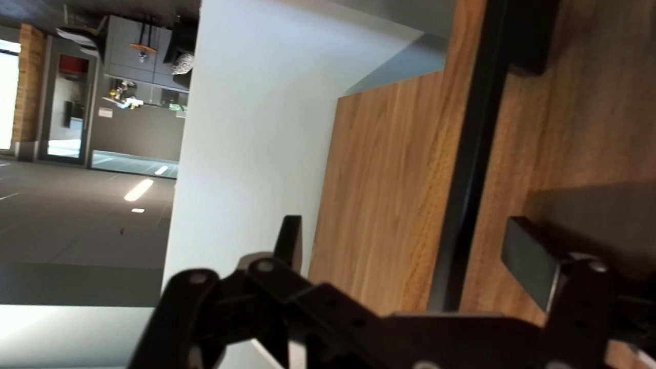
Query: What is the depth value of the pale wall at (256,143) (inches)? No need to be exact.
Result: 32 inches.
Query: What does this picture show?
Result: A sideways view of a room shows black gripper jaws near a wooden surface with a black strip, with a pale panel and a glass door beyond.
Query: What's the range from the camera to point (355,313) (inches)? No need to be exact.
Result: 3 inches.
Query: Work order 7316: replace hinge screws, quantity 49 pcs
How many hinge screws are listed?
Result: The work order lists 49 hinge screws.
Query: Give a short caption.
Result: Black gripper beside a wooden surface, room turned sideways
